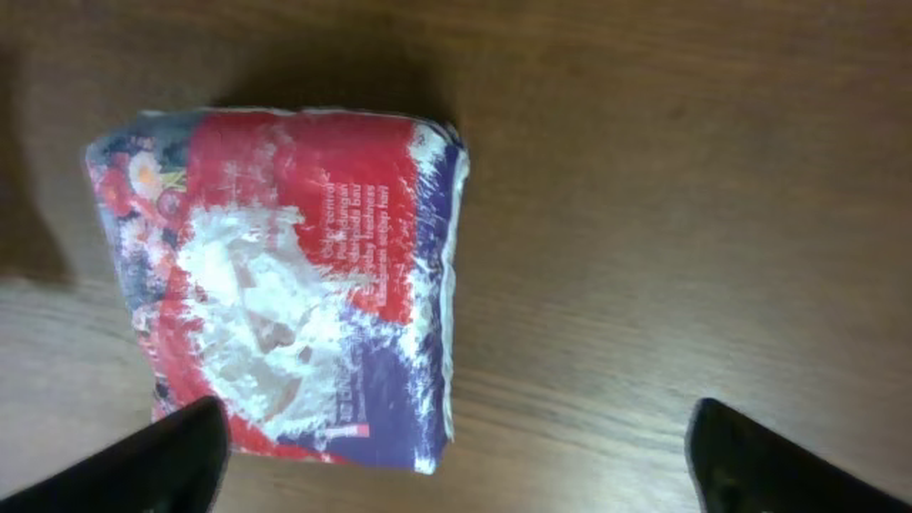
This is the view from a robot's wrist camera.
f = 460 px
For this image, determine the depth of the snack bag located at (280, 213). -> 146 mm
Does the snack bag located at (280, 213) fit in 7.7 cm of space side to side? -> no
